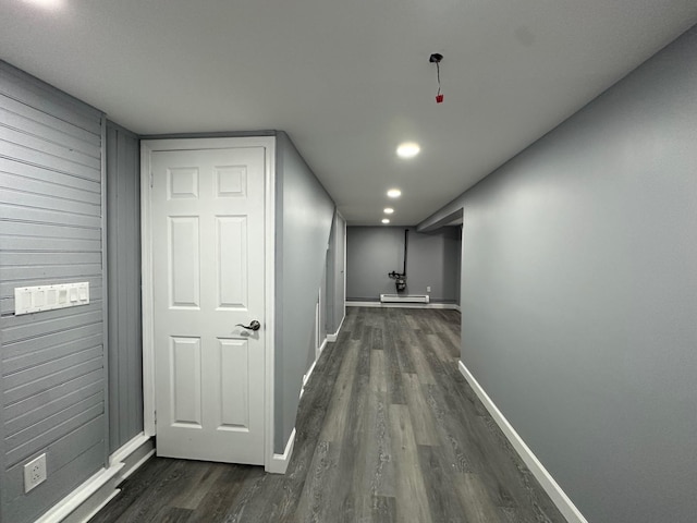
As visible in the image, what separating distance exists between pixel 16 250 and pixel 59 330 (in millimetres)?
441

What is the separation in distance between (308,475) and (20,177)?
2.29 m

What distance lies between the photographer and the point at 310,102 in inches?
59.7

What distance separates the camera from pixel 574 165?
1647 mm

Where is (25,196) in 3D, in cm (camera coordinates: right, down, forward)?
(-149, -30, 132)

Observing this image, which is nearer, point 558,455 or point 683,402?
point 683,402

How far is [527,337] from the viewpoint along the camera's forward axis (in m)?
2.11

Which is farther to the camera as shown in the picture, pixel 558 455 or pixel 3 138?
pixel 558 455

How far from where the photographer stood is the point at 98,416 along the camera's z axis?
1674 mm

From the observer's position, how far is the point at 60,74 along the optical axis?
1293 mm

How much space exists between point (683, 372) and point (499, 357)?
1.58m

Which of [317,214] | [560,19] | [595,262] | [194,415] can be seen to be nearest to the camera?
[560,19]

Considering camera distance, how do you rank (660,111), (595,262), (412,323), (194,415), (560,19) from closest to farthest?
1. (560,19)
2. (660,111)
3. (595,262)
4. (194,415)
5. (412,323)

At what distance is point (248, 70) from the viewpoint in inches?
49.1

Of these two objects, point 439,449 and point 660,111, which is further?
point 439,449

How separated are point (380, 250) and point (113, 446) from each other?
687cm

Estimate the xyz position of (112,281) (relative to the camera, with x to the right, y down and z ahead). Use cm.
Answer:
(-150, 13, 181)

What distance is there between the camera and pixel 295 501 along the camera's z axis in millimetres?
1711

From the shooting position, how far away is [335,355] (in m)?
4.27

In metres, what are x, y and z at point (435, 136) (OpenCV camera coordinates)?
(0.58, -0.84, 1.92)

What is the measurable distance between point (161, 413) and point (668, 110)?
321 centimetres

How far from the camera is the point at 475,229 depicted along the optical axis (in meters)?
3.26

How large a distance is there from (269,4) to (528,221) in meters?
2.10
